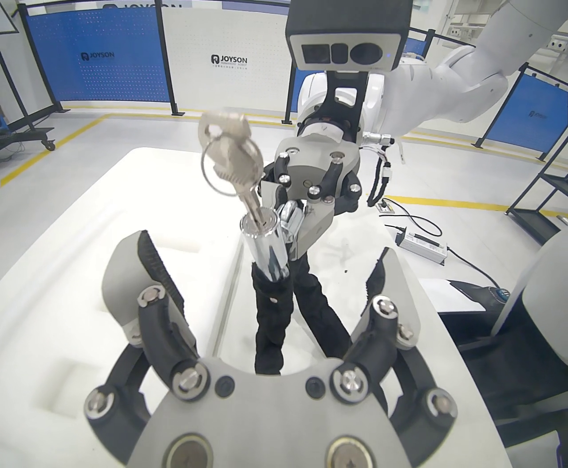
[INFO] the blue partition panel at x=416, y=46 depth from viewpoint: 91.0 inches
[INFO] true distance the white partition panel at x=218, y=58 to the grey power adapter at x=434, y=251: 113.3 inches
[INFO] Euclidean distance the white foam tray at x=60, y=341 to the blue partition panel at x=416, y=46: 146.4 inches
